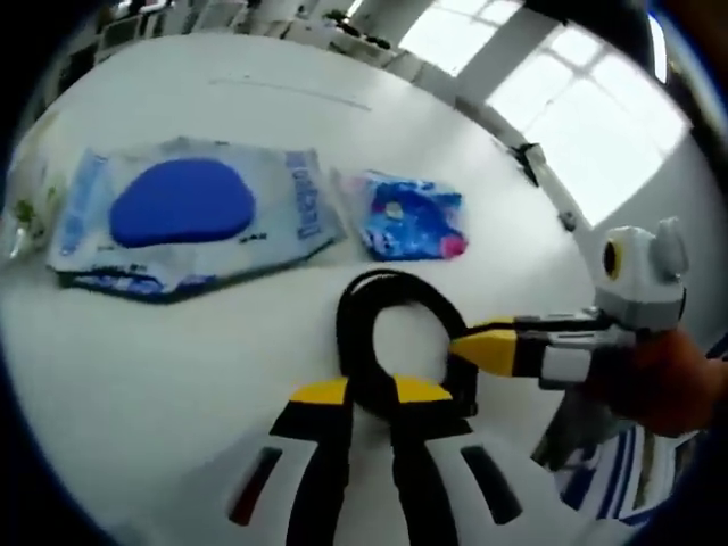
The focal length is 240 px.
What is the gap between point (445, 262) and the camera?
0.235m

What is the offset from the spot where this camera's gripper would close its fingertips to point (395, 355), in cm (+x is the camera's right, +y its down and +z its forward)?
(1.8, 0.5, 3.1)

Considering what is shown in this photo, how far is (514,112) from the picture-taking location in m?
1.806

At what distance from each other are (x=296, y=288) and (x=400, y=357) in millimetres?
83

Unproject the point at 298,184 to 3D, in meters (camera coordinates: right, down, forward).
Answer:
(-0.054, -0.064, 0.164)

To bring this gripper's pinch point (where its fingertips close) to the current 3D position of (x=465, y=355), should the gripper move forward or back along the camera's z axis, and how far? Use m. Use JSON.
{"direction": "forward", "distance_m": 0.024}

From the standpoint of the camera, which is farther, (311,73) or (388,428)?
(311,73)

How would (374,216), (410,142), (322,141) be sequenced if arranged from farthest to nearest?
(410,142)
(322,141)
(374,216)

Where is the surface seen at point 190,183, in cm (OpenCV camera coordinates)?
(-12.6, -6.2, 12.5)

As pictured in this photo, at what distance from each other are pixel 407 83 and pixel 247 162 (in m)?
0.994

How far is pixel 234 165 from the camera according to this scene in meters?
0.152

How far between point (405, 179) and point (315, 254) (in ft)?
0.574

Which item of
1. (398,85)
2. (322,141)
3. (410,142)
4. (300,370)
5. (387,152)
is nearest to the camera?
(300,370)

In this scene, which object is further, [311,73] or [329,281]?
[311,73]

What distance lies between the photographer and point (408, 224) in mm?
226

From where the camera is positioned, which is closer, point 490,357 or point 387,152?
point 490,357

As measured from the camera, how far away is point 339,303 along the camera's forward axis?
0.481 ft

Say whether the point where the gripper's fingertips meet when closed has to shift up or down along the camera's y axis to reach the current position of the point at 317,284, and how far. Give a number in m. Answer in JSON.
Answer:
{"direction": "up", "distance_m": 0.042}

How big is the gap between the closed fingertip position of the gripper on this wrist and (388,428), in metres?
0.047

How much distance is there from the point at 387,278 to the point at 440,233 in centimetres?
10.6

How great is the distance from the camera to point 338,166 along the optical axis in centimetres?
22.8

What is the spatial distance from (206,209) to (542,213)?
101.8cm

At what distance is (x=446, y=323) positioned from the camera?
0.185 meters

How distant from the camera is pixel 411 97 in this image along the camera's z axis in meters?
0.626

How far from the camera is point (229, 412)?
9.0cm

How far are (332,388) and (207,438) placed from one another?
0.074 metres

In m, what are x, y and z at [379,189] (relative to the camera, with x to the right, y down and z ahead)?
(0.007, -0.072, 0.202)
